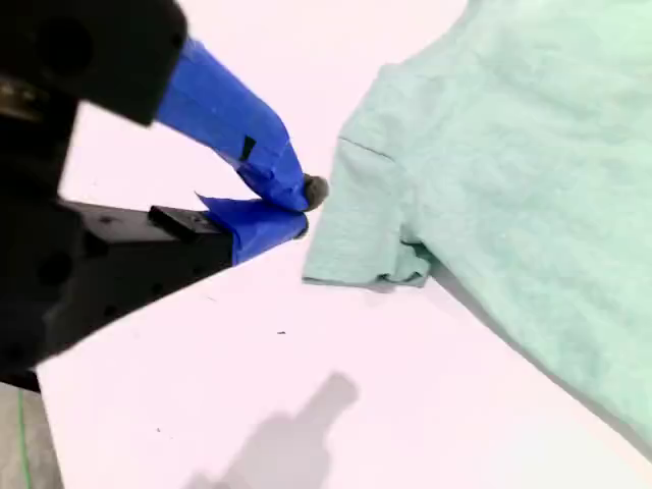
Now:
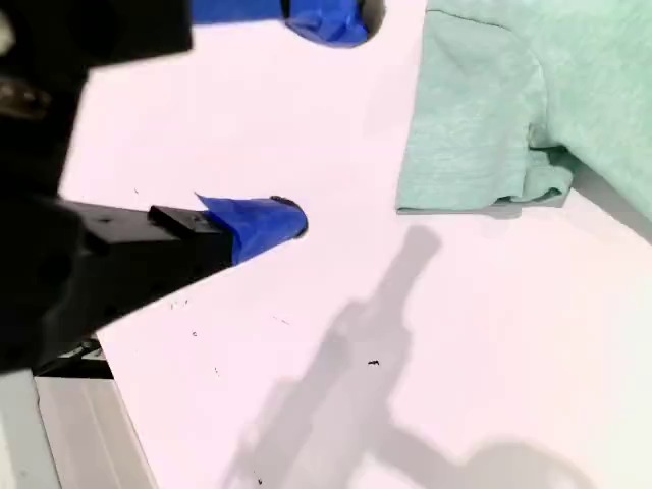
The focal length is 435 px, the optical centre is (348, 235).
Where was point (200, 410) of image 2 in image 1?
[108, 380]
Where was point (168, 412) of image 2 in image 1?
[75, 383]
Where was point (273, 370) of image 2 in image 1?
[187, 345]
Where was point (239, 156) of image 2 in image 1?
[205, 174]
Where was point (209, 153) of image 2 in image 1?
[179, 169]
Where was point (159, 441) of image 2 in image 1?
[58, 410]
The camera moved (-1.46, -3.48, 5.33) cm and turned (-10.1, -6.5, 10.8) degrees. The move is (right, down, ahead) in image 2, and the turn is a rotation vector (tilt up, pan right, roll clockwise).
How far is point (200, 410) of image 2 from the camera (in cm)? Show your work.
In image 1: (108, 380)
Lens distortion: too large to triangulate
Depth ≈ 23.4 cm
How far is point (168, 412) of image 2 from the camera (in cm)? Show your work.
In image 1: (75, 383)
Lens distortion: too large to triangulate
Depth ≈ 25.0 cm
